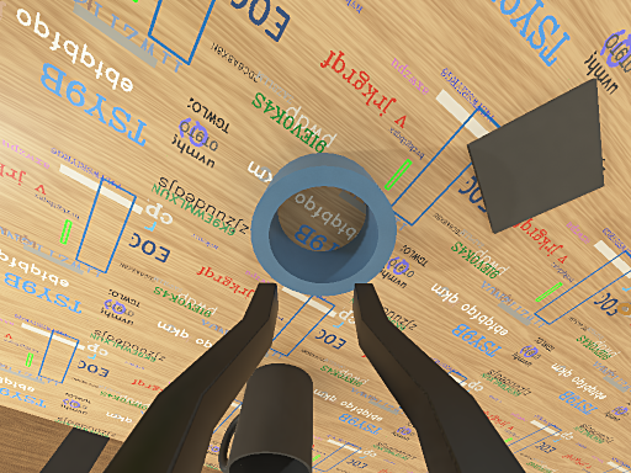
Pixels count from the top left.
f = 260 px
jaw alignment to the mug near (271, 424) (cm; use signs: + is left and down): (+4.3, +18.8)
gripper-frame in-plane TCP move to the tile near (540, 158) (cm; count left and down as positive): (-17.2, -5.3)
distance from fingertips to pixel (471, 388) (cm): 32.7
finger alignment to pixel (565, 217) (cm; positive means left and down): (-21.6, -0.3)
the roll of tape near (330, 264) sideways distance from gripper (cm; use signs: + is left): -1.3
